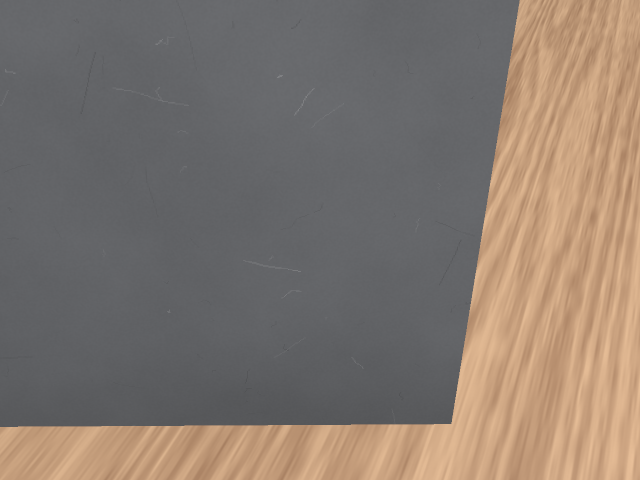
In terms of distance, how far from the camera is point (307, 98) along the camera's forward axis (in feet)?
0.872

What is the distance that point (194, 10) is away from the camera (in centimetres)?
25.1

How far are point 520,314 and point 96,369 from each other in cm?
16.7

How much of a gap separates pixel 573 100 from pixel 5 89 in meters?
0.380

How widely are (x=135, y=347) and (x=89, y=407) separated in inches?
1.15

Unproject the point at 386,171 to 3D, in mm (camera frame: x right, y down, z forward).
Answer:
(19, -19, 279)

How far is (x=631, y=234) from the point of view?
1.451 ft

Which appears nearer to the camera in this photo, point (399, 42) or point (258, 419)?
point (399, 42)

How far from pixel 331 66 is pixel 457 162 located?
46 millimetres

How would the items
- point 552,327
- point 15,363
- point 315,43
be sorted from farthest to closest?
point 552,327 → point 15,363 → point 315,43

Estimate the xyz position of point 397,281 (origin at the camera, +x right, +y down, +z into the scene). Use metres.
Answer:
(0.023, 0.013, 0.300)

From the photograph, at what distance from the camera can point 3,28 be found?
25.0 cm

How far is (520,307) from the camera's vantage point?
1.284ft

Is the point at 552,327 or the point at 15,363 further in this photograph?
the point at 552,327

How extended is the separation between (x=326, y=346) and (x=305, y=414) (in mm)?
29

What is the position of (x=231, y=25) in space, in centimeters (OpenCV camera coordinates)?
(-2.3, -5.5, 25.3)

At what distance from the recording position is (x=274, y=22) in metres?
0.254

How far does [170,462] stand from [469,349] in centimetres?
12.0

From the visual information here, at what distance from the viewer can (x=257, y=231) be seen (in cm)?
28.7

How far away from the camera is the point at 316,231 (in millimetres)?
289

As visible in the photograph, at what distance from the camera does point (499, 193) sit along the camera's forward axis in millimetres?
468

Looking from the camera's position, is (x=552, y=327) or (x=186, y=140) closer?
(x=186, y=140)

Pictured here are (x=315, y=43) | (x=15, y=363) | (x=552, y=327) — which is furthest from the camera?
(x=552, y=327)
